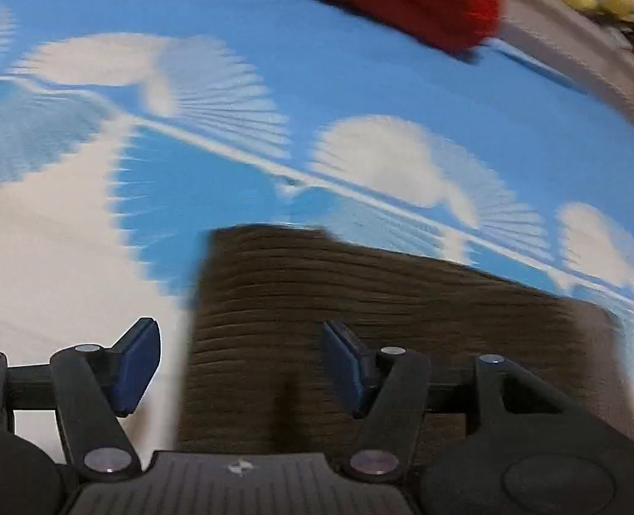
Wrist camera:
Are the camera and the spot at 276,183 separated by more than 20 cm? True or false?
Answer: True
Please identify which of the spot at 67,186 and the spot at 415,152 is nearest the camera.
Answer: spot at 67,186
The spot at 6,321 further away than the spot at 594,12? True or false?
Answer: False
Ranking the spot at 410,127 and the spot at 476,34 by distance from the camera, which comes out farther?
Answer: spot at 476,34
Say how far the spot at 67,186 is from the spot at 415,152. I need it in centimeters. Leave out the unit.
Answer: 31.6
